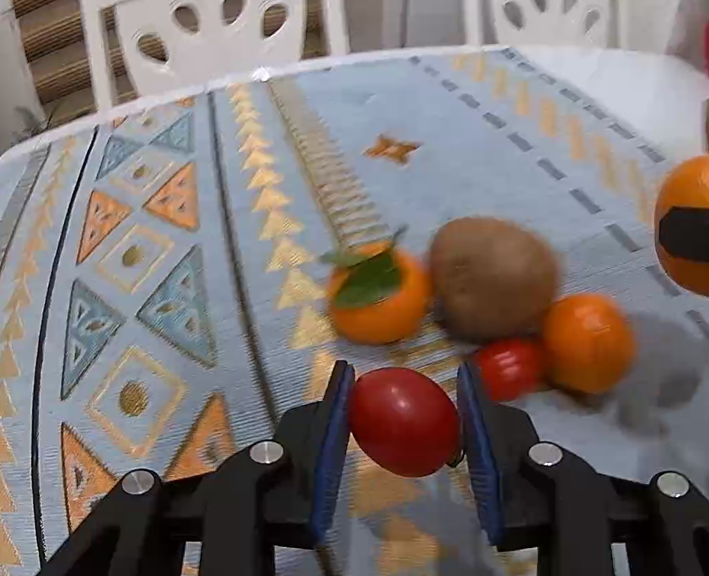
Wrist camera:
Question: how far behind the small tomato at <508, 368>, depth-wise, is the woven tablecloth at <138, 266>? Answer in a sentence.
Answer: Along the depth axis, the woven tablecloth at <138, 266> lies beyond the small tomato at <508, 368> by 0.08 m.

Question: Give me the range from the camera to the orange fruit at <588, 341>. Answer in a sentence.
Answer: The depth of the orange fruit at <588, 341> is 0.15 m.

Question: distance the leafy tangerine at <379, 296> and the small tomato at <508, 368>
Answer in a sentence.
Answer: The small tomato at <508, 368> lies at a distance from the leafy tangerine at <379, 296> of about 0.06 m.

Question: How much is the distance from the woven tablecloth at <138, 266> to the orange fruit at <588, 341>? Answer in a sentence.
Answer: The woven tablecloth at <138, 266> and the orange fruit at <588, 341> are 0.24 m apart.

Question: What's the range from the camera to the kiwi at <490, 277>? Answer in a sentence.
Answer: The kiwi at <490, 277> has a depth from the camera of 0.16 m.

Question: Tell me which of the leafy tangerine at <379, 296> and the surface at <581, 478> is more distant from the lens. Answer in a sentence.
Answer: Between the surface at <581, 478> and the leafy tangerine at <379, 296>, the one that lies farther from the camera is the leafy tangerine at <379, 296>.

